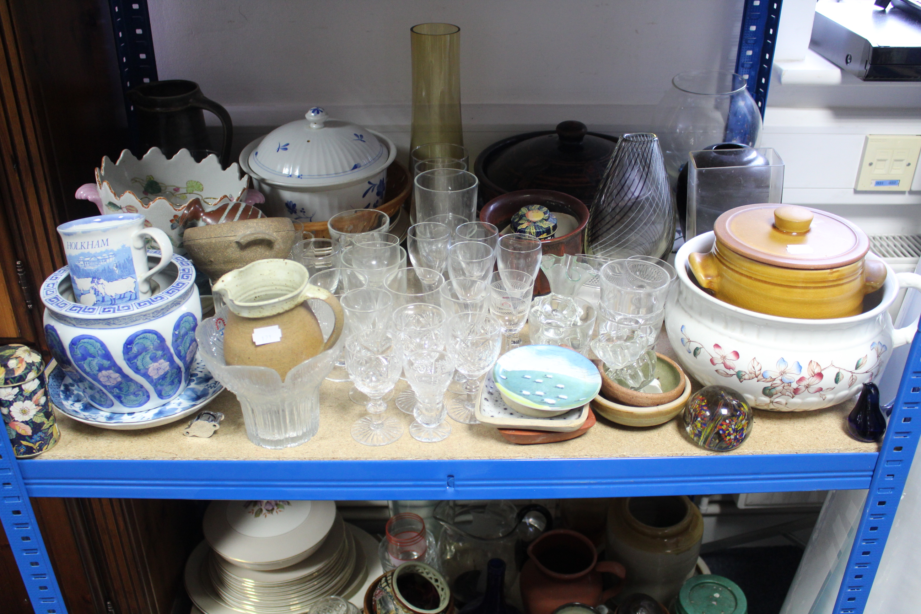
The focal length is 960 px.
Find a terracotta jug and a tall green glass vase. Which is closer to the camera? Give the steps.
Terracotta jug: pixel (274, 316), depth ~ 99.2 cm
Tall green glass vase: pixel (436, 84), depth ~ 130.6 cm
Depths: 99.2 < 130.6
Closer to the camera: terracotta jug
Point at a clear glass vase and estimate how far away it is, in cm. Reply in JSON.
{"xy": [267, 387], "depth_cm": 98.9}
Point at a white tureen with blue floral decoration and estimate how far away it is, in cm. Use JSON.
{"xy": [319, 167], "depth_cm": 121.8}
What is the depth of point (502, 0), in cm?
136.1
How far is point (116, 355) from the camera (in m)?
0.989
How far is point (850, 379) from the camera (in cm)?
102.6
